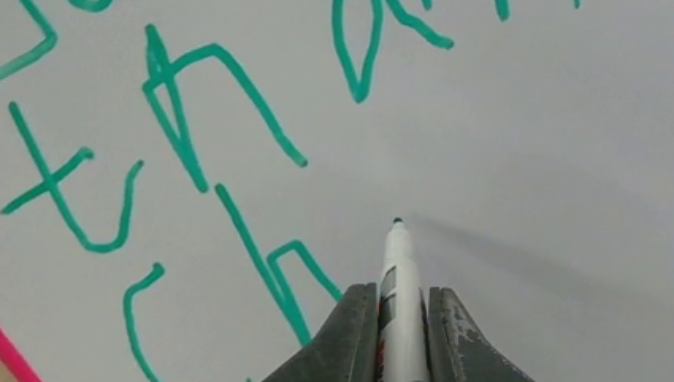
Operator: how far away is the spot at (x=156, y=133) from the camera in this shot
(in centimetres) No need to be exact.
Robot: Looks like 19 centimetres.
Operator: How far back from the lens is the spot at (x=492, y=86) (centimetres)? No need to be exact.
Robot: I'd estimate 19 centimetres.
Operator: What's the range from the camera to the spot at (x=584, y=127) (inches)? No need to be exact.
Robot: I'd estimate 8 inches.
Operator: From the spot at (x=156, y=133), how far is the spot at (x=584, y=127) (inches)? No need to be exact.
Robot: Close to 5 inches.
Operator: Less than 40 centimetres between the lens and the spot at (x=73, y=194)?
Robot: Yes
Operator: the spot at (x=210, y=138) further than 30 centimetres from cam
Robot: No
